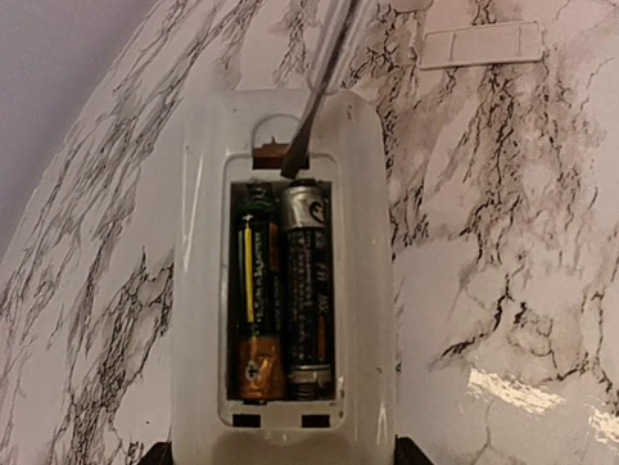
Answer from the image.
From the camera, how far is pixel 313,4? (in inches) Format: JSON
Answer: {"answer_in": 9.9}
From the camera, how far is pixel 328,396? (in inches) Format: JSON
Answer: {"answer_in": 3.2}
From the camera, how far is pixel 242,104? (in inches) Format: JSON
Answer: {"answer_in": 3.9}
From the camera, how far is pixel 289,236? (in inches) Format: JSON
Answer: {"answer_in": 3.6}
